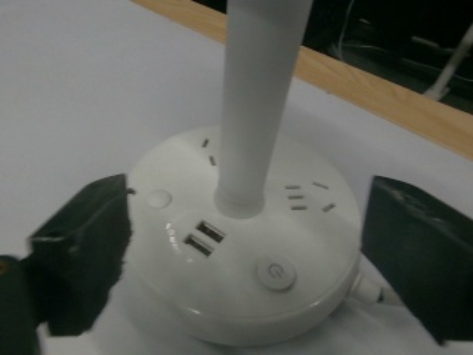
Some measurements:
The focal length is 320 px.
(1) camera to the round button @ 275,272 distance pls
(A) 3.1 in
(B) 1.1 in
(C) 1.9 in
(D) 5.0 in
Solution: (D) 5.0 in
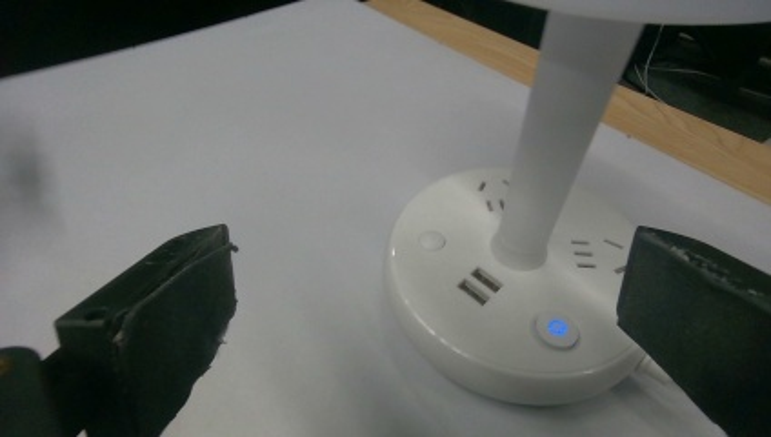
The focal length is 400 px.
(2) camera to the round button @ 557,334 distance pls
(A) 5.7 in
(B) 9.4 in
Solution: (A) 5.7 in
